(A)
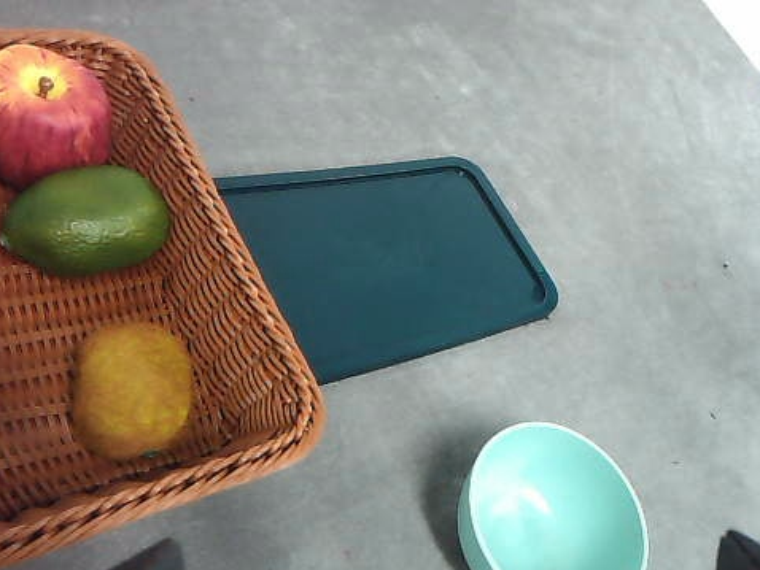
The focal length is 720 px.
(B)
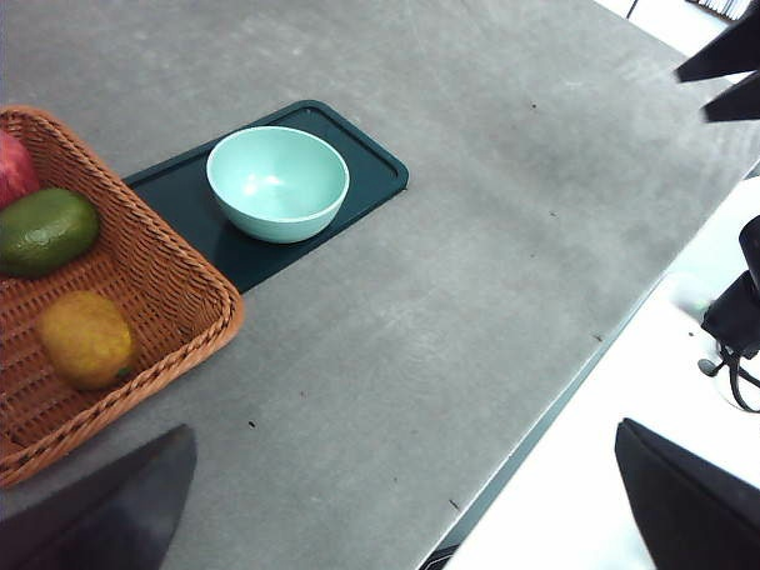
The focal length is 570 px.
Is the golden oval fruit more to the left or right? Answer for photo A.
left
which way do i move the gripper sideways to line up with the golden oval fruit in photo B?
left
